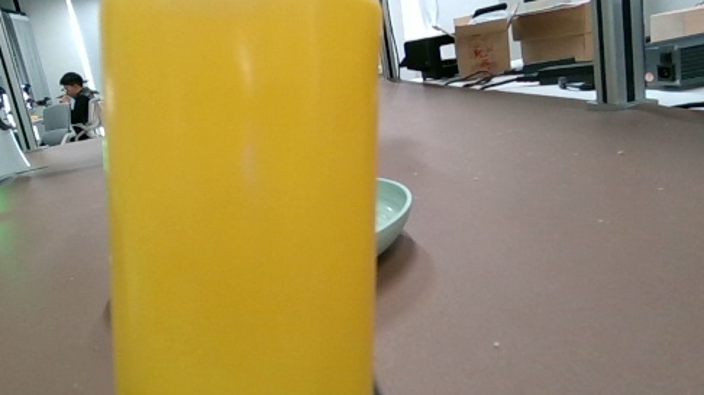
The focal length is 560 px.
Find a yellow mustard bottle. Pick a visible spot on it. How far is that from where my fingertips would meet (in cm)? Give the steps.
Where the fingertips would meet: at (269, 394), depth ≈ 16.4 cm
Yellow mustard bottle: at (242, 29), depth ≈ 7.9 cm
Forward = object depth − fingertip depth = 7.9 − 16.4 = -8.5 cm
Right of the fingertips ≈ 0.2 cm
Down from the fingertips ≈ -8.2 cm
Total distance = √(forward² + right² + down²) = √((-8.5)² + 0.2² + (-8.2)²) = 11.8 cm
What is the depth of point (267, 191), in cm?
8.2
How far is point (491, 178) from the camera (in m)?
0.467
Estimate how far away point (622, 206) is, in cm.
34.8
